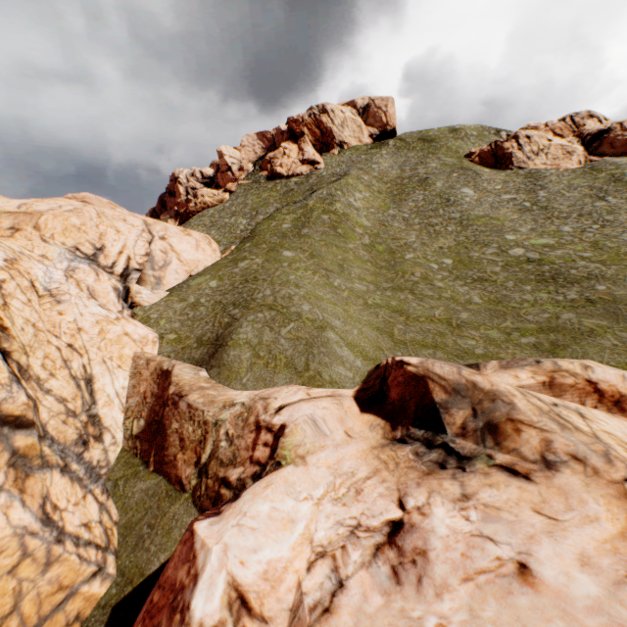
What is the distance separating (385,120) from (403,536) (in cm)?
8388

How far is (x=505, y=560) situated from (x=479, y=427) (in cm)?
464

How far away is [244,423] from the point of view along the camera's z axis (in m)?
13.2

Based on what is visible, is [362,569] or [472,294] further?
[472,294]

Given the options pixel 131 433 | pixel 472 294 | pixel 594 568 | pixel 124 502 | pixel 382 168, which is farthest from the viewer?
pixel 382 168

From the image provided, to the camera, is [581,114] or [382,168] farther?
[581,114]

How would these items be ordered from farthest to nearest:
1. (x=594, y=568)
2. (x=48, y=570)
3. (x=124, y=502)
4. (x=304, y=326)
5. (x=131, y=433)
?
(x=304, y=326) > (x=131, y=433) > (x=124, y=502) > (x=48, y=570) > (x=594, y=568)

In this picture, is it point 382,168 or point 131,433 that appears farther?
point 382,168

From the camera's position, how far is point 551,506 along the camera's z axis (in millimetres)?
7797

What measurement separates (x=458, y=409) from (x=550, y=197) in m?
36.9

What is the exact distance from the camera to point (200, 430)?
13328 millimetres

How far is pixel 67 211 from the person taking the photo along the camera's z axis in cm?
2136

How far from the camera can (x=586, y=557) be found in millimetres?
6137

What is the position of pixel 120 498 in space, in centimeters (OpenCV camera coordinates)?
(-802, 769, 1306)

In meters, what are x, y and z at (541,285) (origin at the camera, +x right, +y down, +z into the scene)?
(16.32, -2.00, 22.47)

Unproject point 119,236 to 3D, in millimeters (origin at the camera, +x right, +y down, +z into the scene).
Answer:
(-14558, -5757, 23469)

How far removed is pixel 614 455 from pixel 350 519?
7.42 meters

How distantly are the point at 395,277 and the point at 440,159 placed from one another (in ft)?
142

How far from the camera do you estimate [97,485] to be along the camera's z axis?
1216cm

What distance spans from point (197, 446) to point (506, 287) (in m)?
23.1

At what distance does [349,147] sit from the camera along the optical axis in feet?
232

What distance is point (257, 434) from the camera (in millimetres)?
12258

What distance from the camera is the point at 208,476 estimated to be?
1210 centimetres
